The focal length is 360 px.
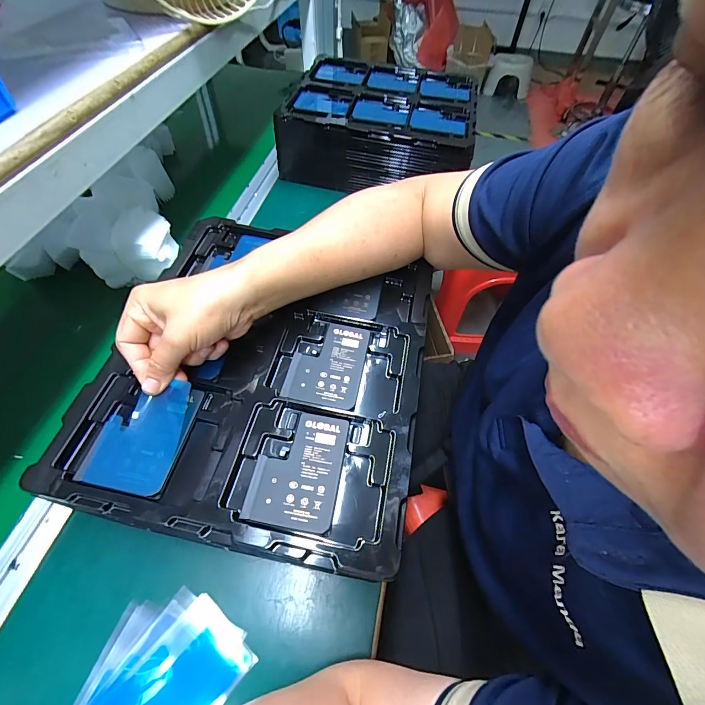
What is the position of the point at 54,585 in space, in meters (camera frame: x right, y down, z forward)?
(-0.260, 0.203, 0.311)

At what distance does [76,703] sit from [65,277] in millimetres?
492

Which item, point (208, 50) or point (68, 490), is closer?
point (68, 490)

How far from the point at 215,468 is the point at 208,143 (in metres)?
1.08

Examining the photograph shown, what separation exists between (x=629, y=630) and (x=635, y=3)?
2.72 meters

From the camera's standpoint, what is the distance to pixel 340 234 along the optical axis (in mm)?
331

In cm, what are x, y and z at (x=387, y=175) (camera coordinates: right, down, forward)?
(5.8, -29.6, 59.7)

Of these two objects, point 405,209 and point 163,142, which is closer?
point 405,209

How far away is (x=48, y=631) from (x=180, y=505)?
0.574 ft

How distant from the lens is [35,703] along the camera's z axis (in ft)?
0.89

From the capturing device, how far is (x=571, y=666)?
7.35 inches

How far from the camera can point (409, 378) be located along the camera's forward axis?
324 mm

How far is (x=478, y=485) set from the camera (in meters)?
0.34

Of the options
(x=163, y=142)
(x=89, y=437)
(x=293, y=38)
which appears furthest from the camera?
(x=293, y=38)

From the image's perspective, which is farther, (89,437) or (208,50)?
(208,50)

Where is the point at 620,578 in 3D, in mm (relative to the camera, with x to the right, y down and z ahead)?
(119, 100, 158)

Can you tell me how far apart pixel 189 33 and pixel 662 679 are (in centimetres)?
65.9

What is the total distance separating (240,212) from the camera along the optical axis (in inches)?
23.76

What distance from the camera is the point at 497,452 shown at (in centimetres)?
30.2

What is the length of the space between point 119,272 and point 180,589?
1.283ft

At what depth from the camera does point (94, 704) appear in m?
0.27

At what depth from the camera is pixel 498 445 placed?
302 mm

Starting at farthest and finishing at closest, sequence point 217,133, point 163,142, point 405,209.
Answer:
point 217,133, point 163,142, point 405,209
